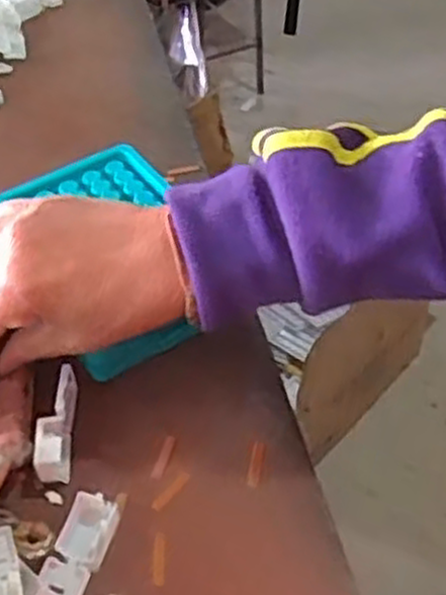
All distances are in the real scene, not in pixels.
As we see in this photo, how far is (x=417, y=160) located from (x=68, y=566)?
21.6 centimetres

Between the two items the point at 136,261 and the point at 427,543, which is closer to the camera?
the point at 136,261

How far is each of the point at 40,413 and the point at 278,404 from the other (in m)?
0.114

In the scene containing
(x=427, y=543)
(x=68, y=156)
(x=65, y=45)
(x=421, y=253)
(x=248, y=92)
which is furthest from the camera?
(x=248, y=92)

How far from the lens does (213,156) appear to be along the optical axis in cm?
146.9

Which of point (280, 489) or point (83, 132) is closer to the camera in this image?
point (280, 489)

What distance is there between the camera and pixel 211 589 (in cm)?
33.5

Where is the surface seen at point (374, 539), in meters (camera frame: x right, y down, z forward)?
(0.200, 0.322, 1.165)

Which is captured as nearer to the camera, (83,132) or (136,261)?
(136,261)

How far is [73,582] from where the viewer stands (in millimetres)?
329

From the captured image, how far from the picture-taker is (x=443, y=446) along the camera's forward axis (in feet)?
4.186

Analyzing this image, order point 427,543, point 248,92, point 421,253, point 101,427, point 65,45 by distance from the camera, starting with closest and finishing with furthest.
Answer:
point 421,253
point 101,427
point 65,45
point 427,543
point 248,92

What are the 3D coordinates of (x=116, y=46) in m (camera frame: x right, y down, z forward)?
(-0.093, -0.222, 0.684)

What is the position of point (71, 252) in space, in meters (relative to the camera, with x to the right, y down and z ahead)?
(-0.065, -0.019, 0.342)

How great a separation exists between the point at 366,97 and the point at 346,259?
197.2cm

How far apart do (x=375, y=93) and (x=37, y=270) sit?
6.605 ft

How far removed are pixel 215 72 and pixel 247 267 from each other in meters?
1.899

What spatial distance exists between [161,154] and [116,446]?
0.799ft

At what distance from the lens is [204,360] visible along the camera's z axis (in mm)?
410

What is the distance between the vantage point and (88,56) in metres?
0.678

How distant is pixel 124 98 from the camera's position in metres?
0.611

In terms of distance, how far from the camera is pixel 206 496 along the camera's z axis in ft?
1.194

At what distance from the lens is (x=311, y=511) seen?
1.185ft
